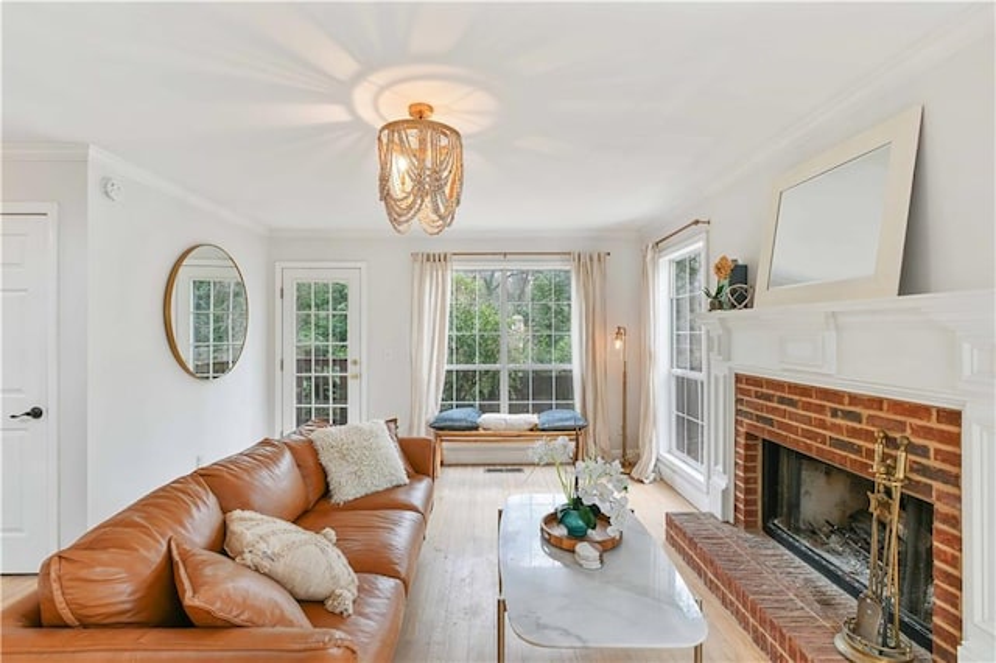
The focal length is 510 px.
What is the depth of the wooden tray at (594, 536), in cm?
231.2
